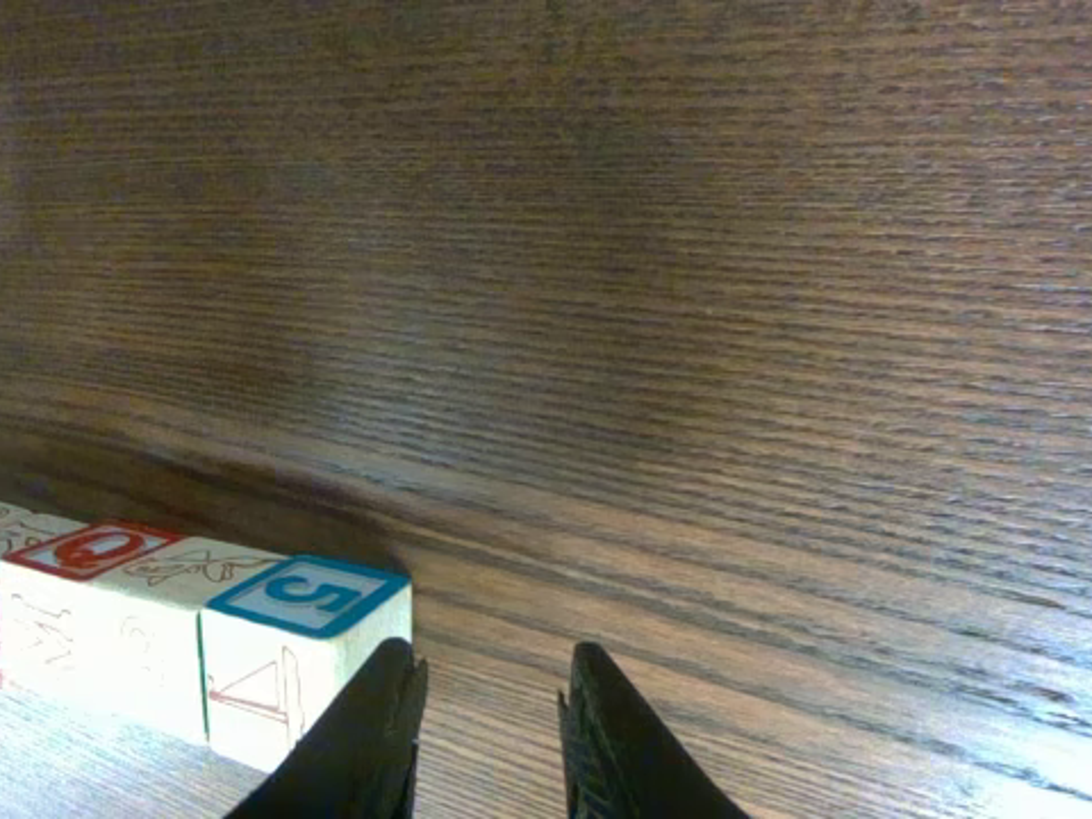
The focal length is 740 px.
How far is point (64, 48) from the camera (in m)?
0.172
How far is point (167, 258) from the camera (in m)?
0.169
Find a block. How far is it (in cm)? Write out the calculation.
Pixel: (294, 626)
Endpoints: (207, 717), (365, 567)
Span in pixels = √((365 - 207)² + (717 - 567)²) = 218 px
Real span ≈ 4.0 cm
Depth = focal length · real span / span in pixels = 740 · 4.0 / 218 = 13.6 cm
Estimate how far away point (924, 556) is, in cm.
11.3
